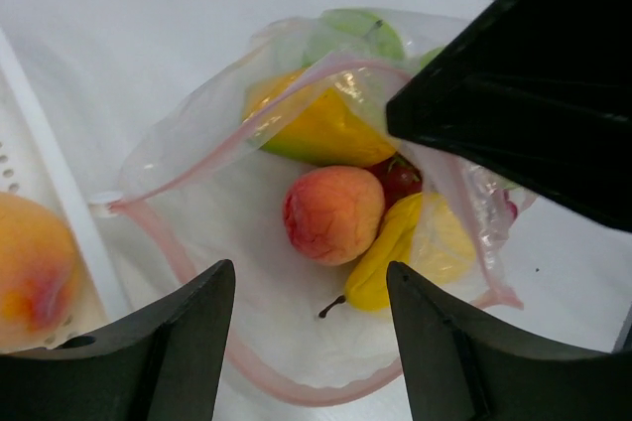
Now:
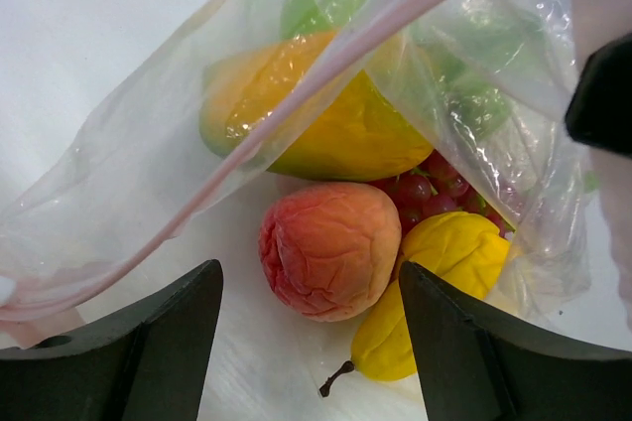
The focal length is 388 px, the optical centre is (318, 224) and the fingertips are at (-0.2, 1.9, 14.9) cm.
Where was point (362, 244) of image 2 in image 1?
[348, 204]
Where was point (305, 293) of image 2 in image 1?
[310, 240]
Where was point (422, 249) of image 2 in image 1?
[395, 215]
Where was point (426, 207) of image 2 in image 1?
[408, 190]
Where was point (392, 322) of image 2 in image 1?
[373, 266]
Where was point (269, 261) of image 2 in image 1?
[289, 223]
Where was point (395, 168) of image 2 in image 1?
[371, 157]
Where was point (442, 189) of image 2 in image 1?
[422, 177]
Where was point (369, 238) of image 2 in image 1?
[354, 200]
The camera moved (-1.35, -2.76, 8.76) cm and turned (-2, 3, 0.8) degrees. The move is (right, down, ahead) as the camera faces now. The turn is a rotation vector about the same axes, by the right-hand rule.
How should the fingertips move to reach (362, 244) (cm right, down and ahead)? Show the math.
In image 1: (348, 204)
Lens distortion: small
Corrected for the turn = (348, 204) rotated by (2, -3, -0.8) degrees = (327, 190)
Parallax in y = 190 − 244 = -54 px
Pixels from centre = 190 − 224 = -34 px
Depth = (focal length × move down − pixels from centre × move ahead) / parallax = (388 × (-2.76) − (-34) × 8.76) / (-54) = (-1070.88 − (-297.84)) / (-54) = -773.04 / (-54) = 14.3 cm
Right of the camera = (x − centre x) × depth / focal length = (362 − 318) × 14.3 / 388 = 1.6 cm
Down from the camera = (y − centre y) × depth / focal length = (244 − 224) × 14.3 / 388 = 0.7 cm
From the fingertips = (right, down, depth) − fingertips = (1.6, 0.7, 14.3) − (-0.2, 1.9, 14.9) = (1.8, -1.2, -0.6) cm
Is that point where the fingertips would close? maybe
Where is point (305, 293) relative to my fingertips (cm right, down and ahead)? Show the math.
In image 1: (310, 240)
Lens distortion: small
Corrected for the turn = (310, 240) rotated by (2, -3, -0.8) degrees = (290, 227)
Parallax in y = 227 − 293 = -66 px
Pixels from centre = 227 − 224 = 3 px
Depth = (focal length × move down − pixels from centre × move ahead) / parallax = (388 × (-2.76) − 3 × 8.76) / (-66) = (-1070.88 − 26.28) / (-66) = -1097.16 / (-66) = 16.6 cm
Right of the camera = (x − centre x) × depth / focal length = (305 − 318) × 16.6 / 388 = -0.6 cm
Down from the camera = (y − centre y) × depth / focal length = (293 − 224) × 16.6 / 388 = 3.0 cm
From the fingertips = (right, down, depth) − fingertips = (-0.6, 3.0, 16.6) − (-0.2, 1.9, 14.9) = (-0.4, 1.1, 1.7) cm
Is that point where the fingertips would close? no
